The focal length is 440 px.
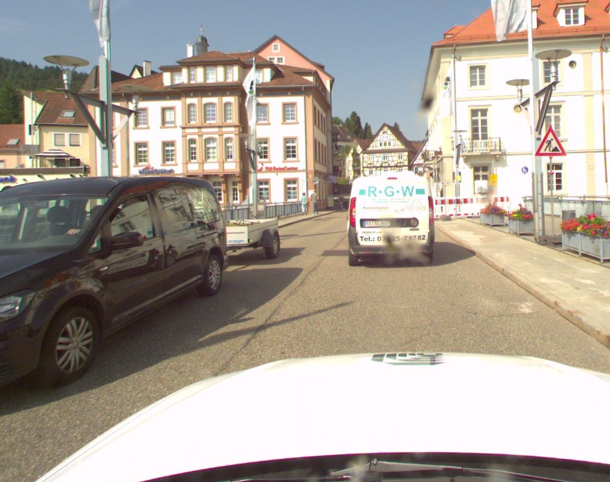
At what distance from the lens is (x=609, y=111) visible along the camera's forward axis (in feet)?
72.9

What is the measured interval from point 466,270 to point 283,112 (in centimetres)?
3208

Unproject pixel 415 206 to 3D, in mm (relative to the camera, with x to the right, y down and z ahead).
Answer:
(2179, -647, 8272)

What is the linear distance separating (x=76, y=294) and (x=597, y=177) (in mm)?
27094

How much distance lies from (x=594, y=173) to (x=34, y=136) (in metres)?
60.2

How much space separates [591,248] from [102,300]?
773cm

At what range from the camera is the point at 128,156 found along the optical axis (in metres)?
41.1

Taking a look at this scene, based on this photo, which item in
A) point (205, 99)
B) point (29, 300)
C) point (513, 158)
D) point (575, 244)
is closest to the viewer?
point (29, 300)

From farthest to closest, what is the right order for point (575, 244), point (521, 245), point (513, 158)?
point (513, 158), point (521, 245), point (575, 244)

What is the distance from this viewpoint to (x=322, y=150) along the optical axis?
43156mm

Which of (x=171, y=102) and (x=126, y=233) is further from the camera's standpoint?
(x=171, y=102)

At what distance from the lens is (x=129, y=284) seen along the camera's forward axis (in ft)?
16.8

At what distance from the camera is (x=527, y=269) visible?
7.02 m

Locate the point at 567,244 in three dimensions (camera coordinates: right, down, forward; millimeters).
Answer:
(5617, 131, 8472)

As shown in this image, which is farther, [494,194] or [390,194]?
[494,194]

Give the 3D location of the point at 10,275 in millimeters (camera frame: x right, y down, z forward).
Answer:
(-2248, 229, 4115)

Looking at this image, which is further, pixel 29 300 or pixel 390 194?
pixel 390 194

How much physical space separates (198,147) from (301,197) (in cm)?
945

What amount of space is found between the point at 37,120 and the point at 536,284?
59683 millimetres

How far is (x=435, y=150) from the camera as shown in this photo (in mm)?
32410

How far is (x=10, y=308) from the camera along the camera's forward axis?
13.6 ft

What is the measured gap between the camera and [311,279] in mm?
7847

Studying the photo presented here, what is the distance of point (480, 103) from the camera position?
81.7ft
